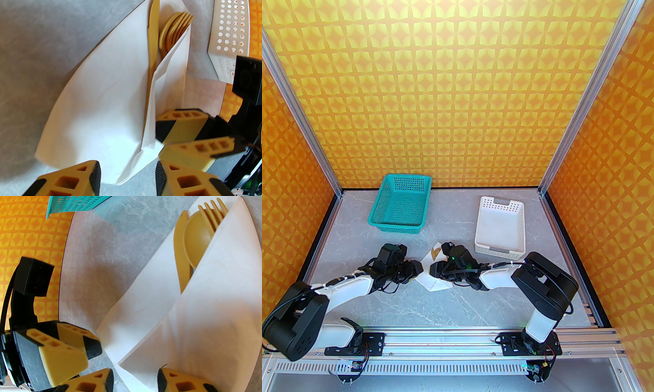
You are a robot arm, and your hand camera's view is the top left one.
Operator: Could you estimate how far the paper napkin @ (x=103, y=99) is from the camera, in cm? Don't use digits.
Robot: twelve centimetres
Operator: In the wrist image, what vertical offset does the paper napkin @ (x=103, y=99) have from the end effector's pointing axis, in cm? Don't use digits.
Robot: two centimetres up
